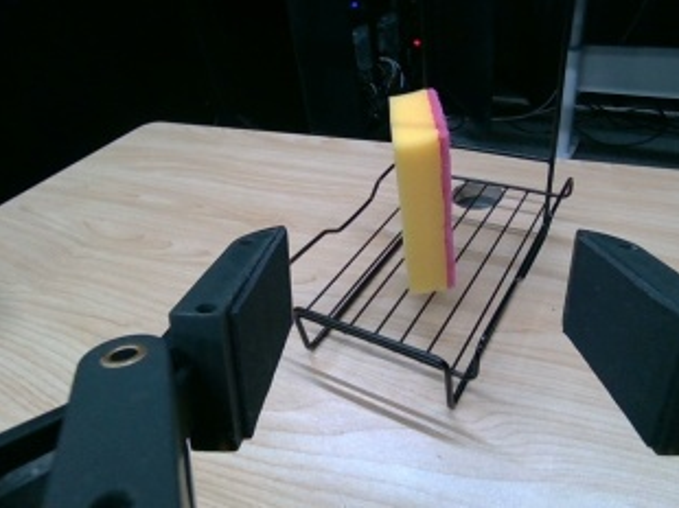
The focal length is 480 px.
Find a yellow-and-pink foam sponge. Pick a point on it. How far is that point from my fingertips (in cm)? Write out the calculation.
Where the fingertips would meet: pixel (426, 272), depth ≈ 11.2 cm
Yellow-and-pink foam sponge: pixel (421, 189), depth ≈ 26.2 cm
Ahead = object depth − fingertip depth = 26.2 − 11.2 = 15.0 cm
Right of the fingertips ≈ 0.9 cm
Down from the fingertips ≈ -3.7 cm
Distance = √(ahead² + right² + down²) = √(15.0² + 0.9² + (-3.7)²) = 15.5 cm
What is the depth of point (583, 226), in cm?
39.5
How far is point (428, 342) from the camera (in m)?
0.32
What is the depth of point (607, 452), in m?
0.25
